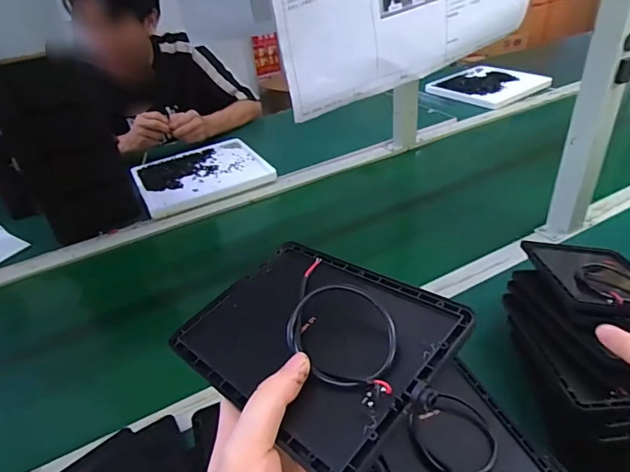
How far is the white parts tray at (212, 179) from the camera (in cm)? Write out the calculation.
Edges: (141, 197), (265, 159)
Real size ≈ 30.3 cm
Size in the image = √((265 − 141)² + (197 − 159)²) = 130 px
Focal length ≈ 440 px
Distance from the camera = focal length × real size ÷ size in the image = 440 × 30.3 ÷ 130 = 102.6 cm
